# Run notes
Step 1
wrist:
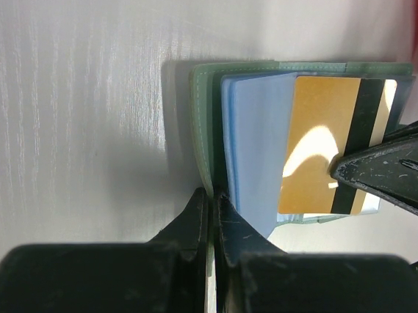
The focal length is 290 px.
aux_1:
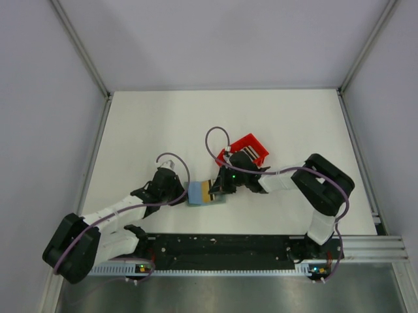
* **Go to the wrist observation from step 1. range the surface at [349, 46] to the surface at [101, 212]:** 16.3 cm
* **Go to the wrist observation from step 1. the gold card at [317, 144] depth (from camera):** 15.6 cm
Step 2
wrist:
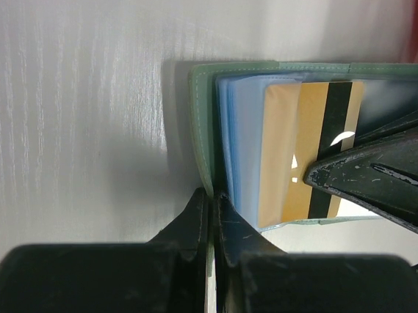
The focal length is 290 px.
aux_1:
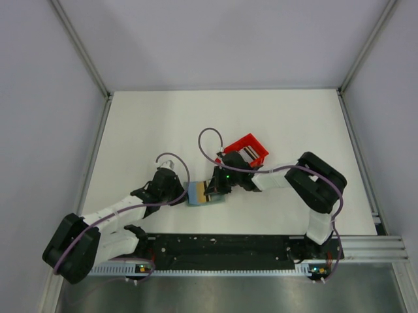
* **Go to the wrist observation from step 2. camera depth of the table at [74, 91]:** 10.6 cm
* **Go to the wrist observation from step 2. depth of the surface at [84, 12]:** 9.9 cm
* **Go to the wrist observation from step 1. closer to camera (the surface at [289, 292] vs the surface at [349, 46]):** the surface at [289, 292]
